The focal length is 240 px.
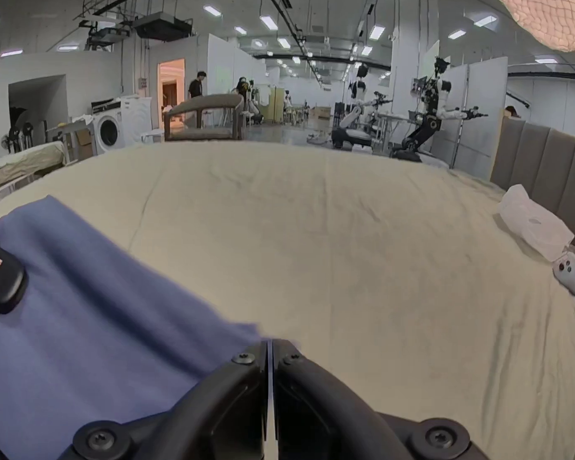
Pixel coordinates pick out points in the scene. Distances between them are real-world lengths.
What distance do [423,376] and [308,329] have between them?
0.355 feet

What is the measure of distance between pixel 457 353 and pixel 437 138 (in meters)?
4.388

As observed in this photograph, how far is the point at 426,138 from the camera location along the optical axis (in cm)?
228.5

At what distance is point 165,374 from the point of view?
0.442 ft

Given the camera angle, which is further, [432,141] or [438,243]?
[432,141]

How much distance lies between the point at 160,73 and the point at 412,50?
741.7 cm

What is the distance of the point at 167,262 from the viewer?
0.821 feet

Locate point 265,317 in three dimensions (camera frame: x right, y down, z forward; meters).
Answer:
(-0.019, 0.077, 0.199)

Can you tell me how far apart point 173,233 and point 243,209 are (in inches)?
4.83

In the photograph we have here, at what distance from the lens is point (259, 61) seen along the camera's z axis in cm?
658.9

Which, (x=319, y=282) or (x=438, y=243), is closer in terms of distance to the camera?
(x=319, y=282)

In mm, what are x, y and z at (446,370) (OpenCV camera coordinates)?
(140, 118, 151)

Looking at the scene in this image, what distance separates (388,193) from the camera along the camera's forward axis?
0.517m

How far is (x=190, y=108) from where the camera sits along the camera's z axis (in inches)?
69.99

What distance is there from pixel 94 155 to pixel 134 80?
5.159 meters

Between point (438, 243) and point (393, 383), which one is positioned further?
point (438, 243)

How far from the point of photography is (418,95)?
4.624m

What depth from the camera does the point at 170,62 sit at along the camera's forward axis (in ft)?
18.811

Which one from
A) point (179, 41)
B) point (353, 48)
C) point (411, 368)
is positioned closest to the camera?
point (411, 368)

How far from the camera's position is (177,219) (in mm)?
341

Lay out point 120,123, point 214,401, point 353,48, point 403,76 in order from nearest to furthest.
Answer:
point 214,401 < point 120,123 < point 403,76 < point 353,48

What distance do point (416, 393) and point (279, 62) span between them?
8.534m

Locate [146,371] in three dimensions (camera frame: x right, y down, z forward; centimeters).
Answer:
(-10.2, 10.4, 13.3)
